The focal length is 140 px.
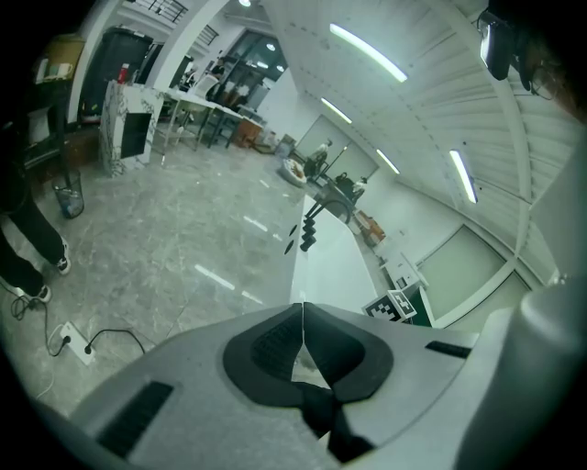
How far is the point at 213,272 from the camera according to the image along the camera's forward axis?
879 mm

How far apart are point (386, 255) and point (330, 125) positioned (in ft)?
17.766

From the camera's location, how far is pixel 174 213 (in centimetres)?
93.9

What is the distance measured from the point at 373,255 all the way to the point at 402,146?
332.9 cm

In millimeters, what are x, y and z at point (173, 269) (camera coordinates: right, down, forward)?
(-790, 213, 702)

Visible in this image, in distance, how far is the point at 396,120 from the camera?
2214 mm

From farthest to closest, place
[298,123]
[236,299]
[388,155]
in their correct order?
[298,123] > [388,155] > [236,299]

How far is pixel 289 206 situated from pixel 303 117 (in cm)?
482.8

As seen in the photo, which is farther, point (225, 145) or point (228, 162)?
point (225, 145)

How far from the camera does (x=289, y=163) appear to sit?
3.505 m

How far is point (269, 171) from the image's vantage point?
3.214m

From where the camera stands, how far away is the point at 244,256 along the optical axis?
114.5cm

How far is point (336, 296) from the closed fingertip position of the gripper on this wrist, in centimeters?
122.3

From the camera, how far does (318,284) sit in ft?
4.272

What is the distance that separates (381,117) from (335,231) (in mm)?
3488

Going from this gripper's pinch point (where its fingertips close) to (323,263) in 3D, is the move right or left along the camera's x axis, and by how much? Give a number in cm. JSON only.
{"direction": "right", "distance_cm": 28.2}

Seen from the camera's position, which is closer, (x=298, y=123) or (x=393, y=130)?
(x=393, y=130)

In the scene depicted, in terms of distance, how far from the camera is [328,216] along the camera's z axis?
1.594m

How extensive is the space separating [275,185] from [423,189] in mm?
4961

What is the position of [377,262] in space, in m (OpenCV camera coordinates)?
(2.347, 0.770, 3.757)

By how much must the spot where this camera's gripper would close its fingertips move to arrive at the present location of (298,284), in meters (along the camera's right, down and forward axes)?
(-0.005, 0.140, 0.432)

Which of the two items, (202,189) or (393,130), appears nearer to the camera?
(202,189)

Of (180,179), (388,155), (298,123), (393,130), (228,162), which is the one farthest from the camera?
(298,123)

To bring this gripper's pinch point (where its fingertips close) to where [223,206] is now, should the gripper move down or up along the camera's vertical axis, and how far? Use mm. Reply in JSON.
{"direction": "up", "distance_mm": 381}

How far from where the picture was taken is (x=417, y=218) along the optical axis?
11.875 ft

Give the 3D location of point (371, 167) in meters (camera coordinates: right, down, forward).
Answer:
(3.218, -2.987, 5.291)

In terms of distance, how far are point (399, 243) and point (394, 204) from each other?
187.4 cm
